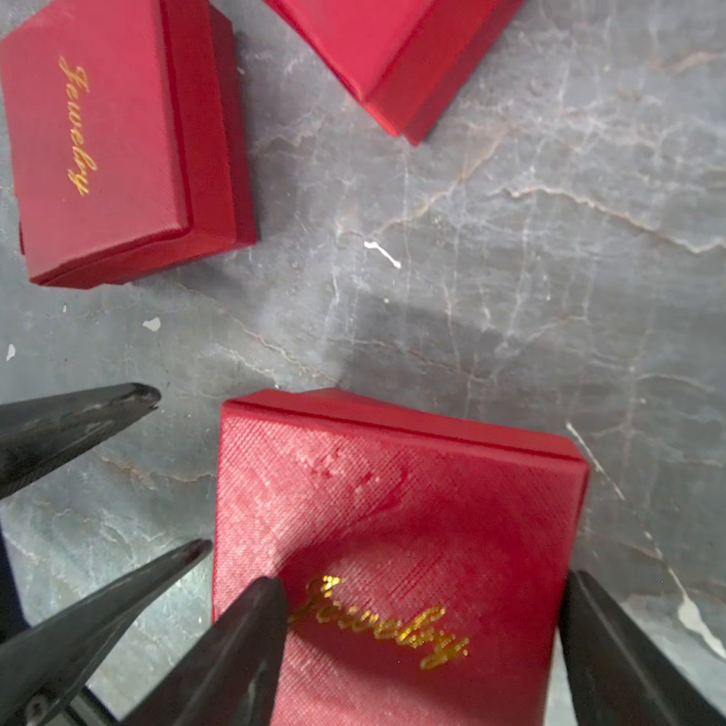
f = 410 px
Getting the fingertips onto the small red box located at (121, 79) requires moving 96 millimetres left, 105 millimetres up and 87 millimetres forward.
